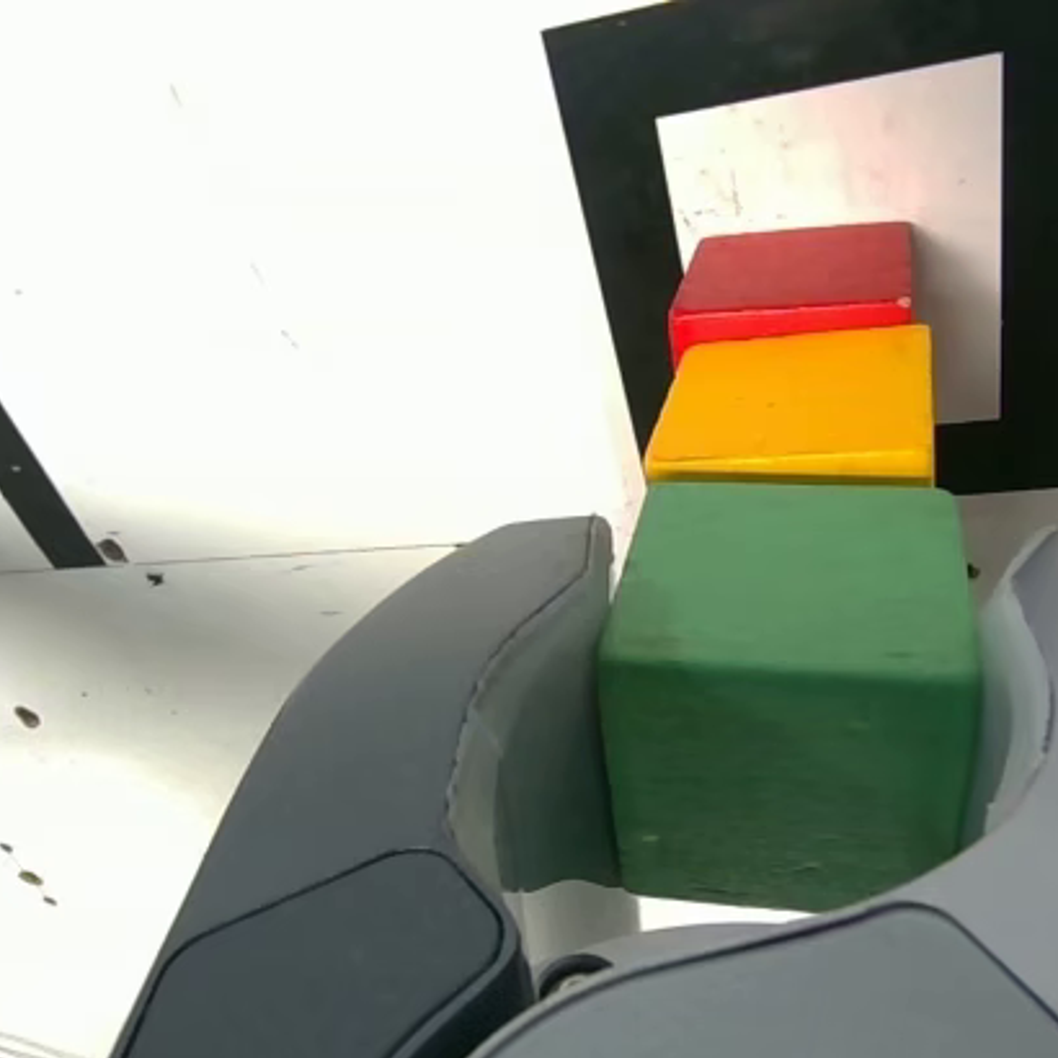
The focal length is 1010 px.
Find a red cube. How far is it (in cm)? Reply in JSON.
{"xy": [796, 282], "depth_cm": 17.4}
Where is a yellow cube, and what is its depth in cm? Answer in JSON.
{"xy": [832, 406], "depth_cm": 14.7}
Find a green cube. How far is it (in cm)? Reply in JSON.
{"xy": [790, 677], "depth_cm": 10.2}
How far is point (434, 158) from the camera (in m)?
0.20
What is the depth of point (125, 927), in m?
0.44
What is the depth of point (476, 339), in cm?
22.6
